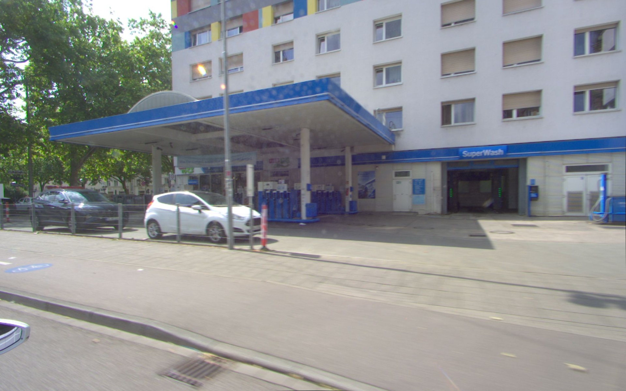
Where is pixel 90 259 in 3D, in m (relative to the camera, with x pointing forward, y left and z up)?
(7.23, 5.04, -1.26)

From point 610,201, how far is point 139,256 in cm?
1763

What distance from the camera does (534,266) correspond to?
240 inches

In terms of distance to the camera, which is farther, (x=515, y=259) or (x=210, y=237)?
(x=210, y=237)

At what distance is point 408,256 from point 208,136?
14085 mm

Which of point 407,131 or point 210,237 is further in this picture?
point 407,131

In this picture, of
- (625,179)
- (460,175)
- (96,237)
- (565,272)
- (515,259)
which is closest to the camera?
(565,272)

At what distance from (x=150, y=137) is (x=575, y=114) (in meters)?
22.2

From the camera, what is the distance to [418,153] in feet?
64.8

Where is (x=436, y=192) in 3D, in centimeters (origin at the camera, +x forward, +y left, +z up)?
(1952, -750, 56)

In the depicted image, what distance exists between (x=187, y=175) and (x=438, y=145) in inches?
816

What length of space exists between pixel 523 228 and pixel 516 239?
11.1 feet

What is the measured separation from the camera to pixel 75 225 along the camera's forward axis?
1112 cm

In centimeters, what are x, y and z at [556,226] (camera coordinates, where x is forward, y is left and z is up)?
(1354, -1027, -102)

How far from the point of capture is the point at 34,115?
3552 cm

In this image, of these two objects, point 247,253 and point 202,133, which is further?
point 202,133

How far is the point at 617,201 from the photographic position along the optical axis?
13.3 metres

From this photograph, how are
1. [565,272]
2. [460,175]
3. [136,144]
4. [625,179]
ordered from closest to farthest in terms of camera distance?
[565,272] → [625,179] → [136,144] → [460,175]

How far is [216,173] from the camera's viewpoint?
88.0 feet

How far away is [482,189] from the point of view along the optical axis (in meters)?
27.4

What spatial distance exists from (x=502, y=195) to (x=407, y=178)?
1155 cm

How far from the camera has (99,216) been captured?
11773mm

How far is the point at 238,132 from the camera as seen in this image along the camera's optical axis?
55.3ft
